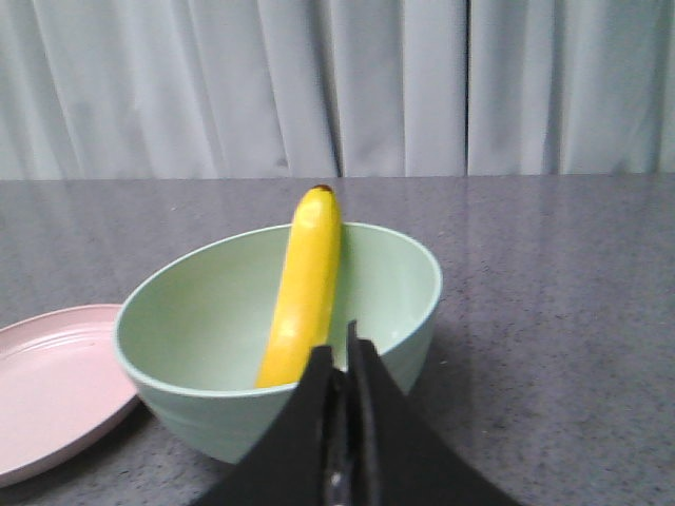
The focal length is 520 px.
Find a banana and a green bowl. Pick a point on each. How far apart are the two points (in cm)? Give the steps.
Banana: at (301, 320), depth ~ 35.0 cm
Green bowl: at (193, 327), depth ~ 37.9 cm
Gap across the image ~ 8.1 cm
Depth gap = 37.9 - 35.0 = 2.9 cm
Straight-line distance = sqrt(gap across the image**2 + depth gap**2) = sqrt(8.1**2 + 2.9**2) = 8.6 cm
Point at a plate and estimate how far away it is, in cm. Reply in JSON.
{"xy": [66, 392], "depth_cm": 40.9}
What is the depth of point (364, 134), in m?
0.79
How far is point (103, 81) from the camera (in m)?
0.88
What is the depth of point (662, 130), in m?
0.66
